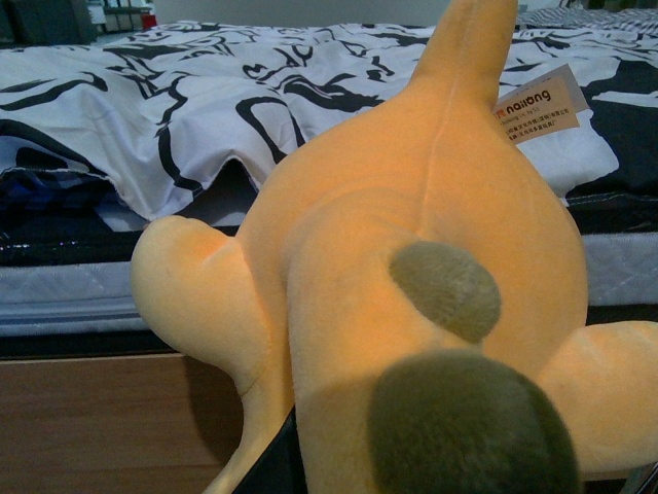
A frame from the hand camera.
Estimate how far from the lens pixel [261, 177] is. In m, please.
0.22
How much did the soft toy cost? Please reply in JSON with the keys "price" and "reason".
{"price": null, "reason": "The photo doesn't show what was paid for the toy, so I can't tell."}
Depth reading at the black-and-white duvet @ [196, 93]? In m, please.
0.30
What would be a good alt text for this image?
A plush toy with a paper tag in front of a bed with patterned bedding.
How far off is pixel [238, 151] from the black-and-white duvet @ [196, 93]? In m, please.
0.11
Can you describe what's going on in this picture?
An orange-yellow plush toy with olive-coloured patches fills much of the view, with a paper tag attached near its narrow upper end. Behind it is a bed with rumpled black-and-white patterned bedding on a pale mattress. A brown wood-look surface shows at the lower left.
